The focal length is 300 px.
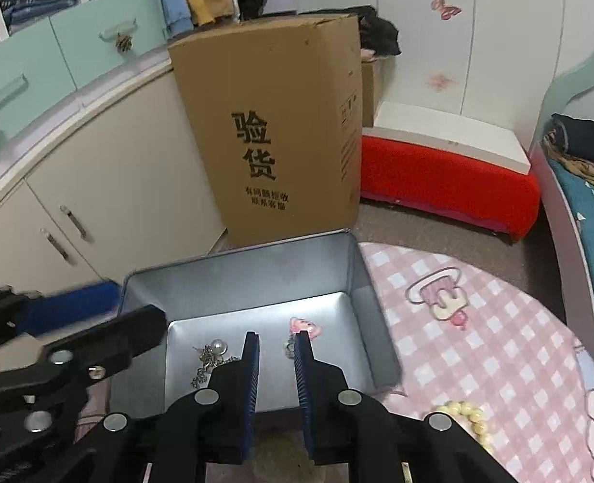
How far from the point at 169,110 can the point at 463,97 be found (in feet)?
3.81

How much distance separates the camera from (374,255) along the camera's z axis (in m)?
0.24

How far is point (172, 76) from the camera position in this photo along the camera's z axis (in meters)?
0.70

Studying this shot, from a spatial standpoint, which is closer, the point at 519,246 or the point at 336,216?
the point at 336,216

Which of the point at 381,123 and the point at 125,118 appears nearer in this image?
the point at 125,118

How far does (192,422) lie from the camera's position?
62 millimetres

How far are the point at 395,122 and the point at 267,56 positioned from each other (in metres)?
0.66

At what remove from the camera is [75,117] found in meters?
0.53

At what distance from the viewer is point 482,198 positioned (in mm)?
988

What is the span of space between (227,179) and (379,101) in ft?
2.43

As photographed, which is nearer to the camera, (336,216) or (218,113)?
(218,113)

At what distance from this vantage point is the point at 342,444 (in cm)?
6.3

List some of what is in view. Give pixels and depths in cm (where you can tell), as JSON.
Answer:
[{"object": "tall cardboard box", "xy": [275, 135], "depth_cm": 74.5}, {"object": "silver metal tin", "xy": [241, 275], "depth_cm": 18.5}, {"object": "red bench", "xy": [443, 183], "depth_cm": 103.0}, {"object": "pink cartoon charm", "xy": [306, 325]}, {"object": "pale bead bracelet", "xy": [468, 416]}]

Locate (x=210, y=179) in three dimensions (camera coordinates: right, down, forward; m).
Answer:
(-0.292, -0.216, 0.973)

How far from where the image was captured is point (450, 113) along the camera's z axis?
1122mm

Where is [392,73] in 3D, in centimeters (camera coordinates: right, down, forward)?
(42.8, -74.3, 111.2)

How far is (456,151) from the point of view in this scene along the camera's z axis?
955mm

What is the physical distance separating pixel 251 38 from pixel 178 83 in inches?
11.31
